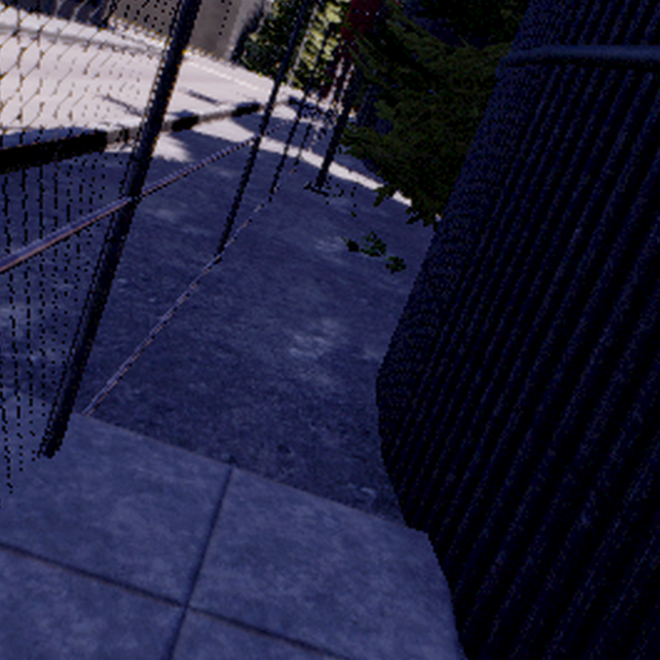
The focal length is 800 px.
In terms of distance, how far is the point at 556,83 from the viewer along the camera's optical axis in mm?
4652

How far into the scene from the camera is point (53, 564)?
3.30m

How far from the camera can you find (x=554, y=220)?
13.8 feet

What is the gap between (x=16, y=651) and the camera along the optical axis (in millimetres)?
2842

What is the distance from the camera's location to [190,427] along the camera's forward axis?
5.10 metres

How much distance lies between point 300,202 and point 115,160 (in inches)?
133

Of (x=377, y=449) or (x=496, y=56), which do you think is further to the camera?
(x=496, y=56)

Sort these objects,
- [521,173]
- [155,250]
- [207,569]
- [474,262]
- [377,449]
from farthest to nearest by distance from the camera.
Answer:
[155,250]
[377,449]
[474,262]
[521,173]
[207,569]

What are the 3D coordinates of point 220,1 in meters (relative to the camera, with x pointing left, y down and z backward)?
(9.97, -30.23, -71.31)

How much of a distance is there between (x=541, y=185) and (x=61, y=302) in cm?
382

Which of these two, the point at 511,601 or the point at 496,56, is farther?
the point at 496,56

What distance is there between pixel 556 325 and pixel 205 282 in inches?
188

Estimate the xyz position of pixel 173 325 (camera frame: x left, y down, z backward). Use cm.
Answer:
(129, -6, -661)

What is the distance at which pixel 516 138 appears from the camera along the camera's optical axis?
500 cm

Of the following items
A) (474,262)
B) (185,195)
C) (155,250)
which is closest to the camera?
(474,262)

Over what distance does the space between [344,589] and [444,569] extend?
0.69m

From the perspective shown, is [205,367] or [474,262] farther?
[205,367]

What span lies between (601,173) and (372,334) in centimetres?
471

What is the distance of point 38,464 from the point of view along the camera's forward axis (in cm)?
389

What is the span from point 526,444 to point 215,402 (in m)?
2.42

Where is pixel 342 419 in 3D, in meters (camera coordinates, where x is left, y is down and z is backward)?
(-0.10, 0.66, -6.06)

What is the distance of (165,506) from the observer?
12.9ft

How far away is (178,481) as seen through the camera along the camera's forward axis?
418 cm
